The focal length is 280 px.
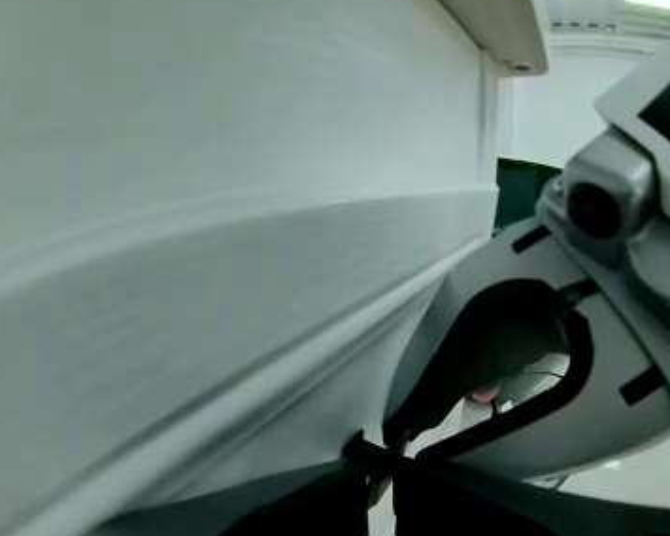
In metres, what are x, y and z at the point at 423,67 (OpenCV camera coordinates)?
(0.033, -0.085, 0.106)

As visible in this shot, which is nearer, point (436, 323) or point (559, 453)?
point (559, 453)

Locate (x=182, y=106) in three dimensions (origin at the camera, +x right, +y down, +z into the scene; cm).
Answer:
(-2.9, -3.1, 4.9)

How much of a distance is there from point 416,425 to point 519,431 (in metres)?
0.043

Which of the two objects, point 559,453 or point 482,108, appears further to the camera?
point 482,108

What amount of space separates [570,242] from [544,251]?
13 mm

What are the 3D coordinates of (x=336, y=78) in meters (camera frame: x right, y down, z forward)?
(-0.001, -0.053, 0.076)

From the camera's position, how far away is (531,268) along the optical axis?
0.087 m

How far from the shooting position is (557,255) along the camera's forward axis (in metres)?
0.081

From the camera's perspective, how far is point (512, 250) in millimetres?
98

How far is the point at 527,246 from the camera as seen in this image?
93mm

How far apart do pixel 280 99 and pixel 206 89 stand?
0.018 m

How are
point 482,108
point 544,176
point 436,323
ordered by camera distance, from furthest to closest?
point 544,176 → point 482,108 → point 436,323

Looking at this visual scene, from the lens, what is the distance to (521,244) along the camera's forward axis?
96 millimetres

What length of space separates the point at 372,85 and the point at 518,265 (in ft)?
0.261

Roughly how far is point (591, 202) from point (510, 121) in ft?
9.186

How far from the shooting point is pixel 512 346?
0.101m

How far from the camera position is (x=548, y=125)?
7.894 feet

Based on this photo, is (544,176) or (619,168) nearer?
(619,168)

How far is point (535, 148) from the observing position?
2.467 meters

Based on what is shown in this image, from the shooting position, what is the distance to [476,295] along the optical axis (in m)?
0.101

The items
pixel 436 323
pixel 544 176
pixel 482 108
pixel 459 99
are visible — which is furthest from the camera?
pixel 544 176

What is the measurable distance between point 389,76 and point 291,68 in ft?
0.144
